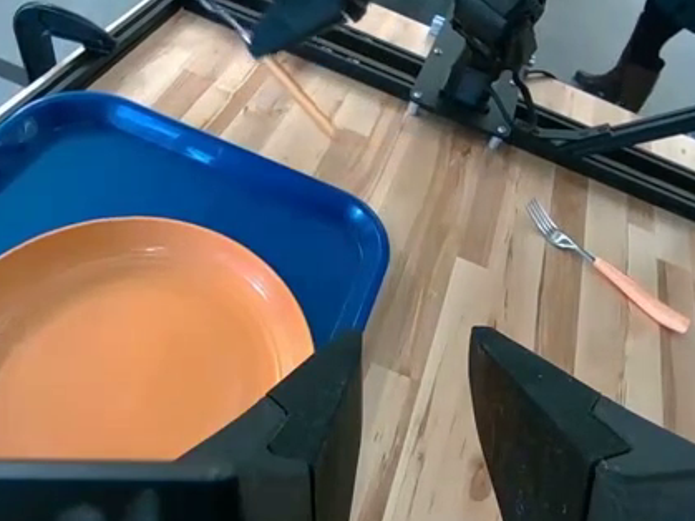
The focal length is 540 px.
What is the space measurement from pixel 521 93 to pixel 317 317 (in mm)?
419

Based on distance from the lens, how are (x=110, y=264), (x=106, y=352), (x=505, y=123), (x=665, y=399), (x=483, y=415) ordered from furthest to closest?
(x=505, y=123), (x=665, y=399), (x=110, y=264), (x=106, y=352), (x=483, y=415)

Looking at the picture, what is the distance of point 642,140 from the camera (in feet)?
1.954

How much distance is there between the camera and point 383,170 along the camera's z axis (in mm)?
581

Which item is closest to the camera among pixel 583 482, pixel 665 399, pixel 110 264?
pixel 583 482

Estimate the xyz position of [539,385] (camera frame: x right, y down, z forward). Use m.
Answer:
(0.028, 0.018, 0.077)

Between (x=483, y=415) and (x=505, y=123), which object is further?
(x=505, y=123)

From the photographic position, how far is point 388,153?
59.8 centimetres

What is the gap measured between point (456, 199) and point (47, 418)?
42.0cm

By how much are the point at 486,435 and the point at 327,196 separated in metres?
0.436

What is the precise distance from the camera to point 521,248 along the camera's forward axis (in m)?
0.558

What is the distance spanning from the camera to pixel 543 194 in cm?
61.3

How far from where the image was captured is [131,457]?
360 millimetres

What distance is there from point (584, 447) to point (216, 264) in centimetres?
39.9

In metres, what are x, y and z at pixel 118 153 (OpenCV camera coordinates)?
(-0.215, -0.101, 0.515)

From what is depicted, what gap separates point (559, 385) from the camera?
77 mm

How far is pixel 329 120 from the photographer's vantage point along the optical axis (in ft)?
1.978

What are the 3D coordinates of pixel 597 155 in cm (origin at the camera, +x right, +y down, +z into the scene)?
(31.1, -13.1, 64.9)

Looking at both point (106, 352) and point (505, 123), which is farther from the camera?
point (505, 123)

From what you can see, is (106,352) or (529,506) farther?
(106,352)

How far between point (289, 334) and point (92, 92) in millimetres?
313

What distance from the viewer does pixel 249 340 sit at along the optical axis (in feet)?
1.375

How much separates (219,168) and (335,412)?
19.20 inches
